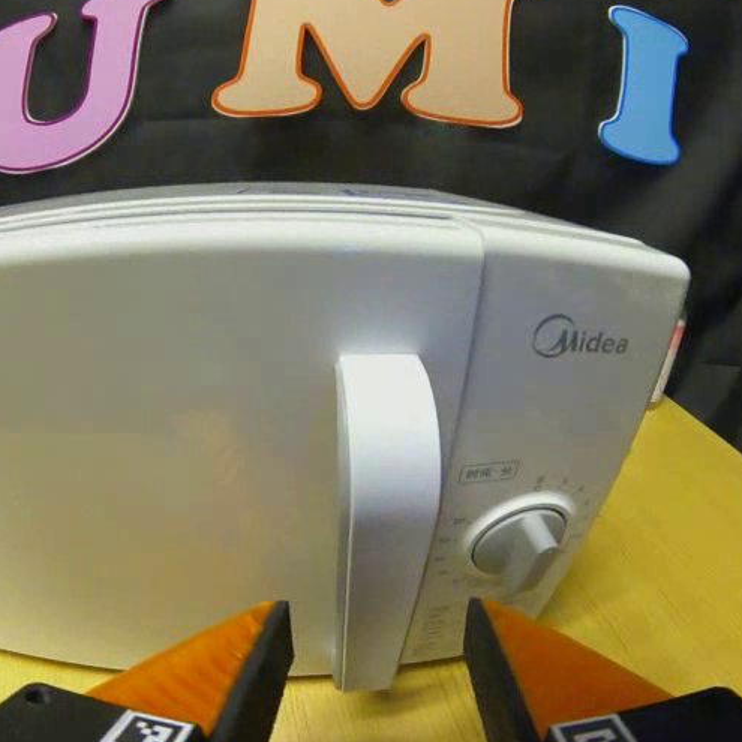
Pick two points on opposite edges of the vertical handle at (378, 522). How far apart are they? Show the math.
True span ≈ 2.1 cm
Edges: (342, 522), (435, 523)
Span in the image = sqrt((435 - 342)^2 + (523 - 522)^2) = 93 px
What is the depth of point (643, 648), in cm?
22.3
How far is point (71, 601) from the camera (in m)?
0.145
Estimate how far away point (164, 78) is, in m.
0.355
